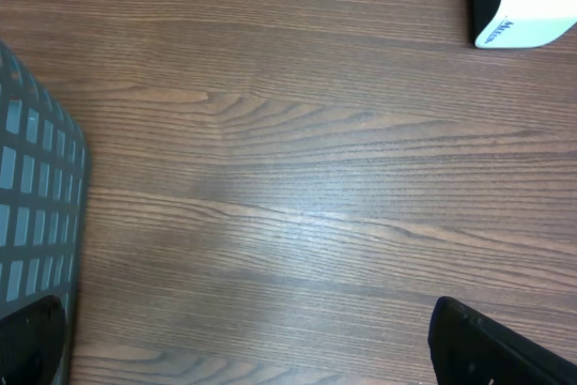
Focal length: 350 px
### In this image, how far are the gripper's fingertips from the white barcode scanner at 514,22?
435mm.

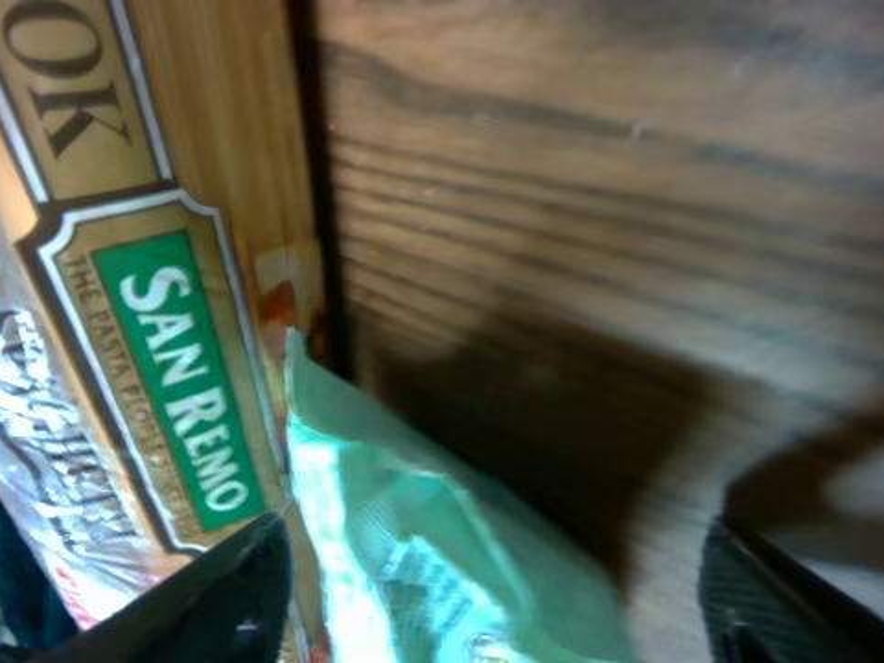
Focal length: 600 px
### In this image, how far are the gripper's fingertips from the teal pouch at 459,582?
7mm.

